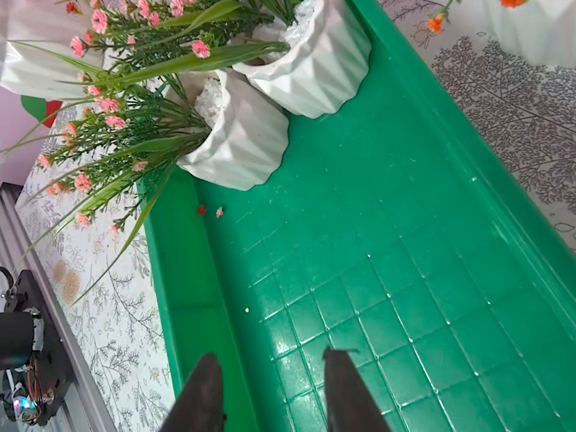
Q1. Is the robot's tool lined up with the white pot seen at [311, 81], allowing 2 cm of error?
(a) Yes
(b) No
A1. (b) No

Q2. how far forward along the gripper's axis is the white pot seen at [311, 81] relative to the finger tips
(a) 10 cm
(b) 5 cm
(c) 20 cm
(d) 2 cm
A2. (c) 20 cm

